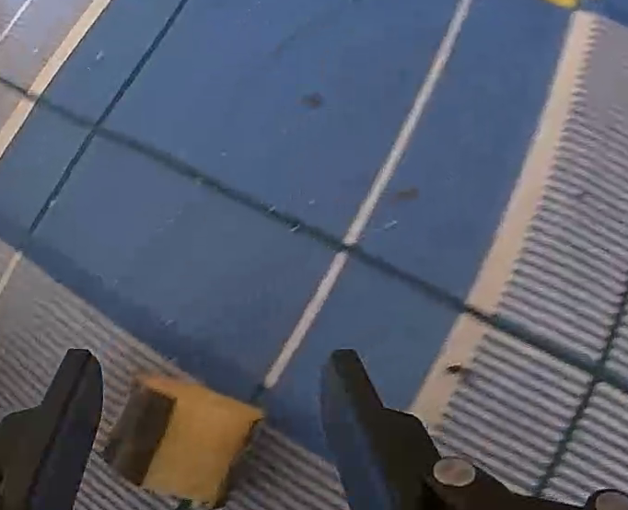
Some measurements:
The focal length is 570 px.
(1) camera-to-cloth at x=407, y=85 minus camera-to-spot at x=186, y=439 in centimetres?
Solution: The cloth at x=407, y=85 is 4.4cm farther back.
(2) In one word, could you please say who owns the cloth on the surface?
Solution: Unknown; the photo can't show that.
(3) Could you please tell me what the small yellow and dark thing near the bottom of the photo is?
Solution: It appears to be a small block with a yellow part and a dark part.
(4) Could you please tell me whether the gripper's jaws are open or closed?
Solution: They are open.
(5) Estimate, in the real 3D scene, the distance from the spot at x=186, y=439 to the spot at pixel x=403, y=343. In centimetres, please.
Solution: Around 6.0cm.
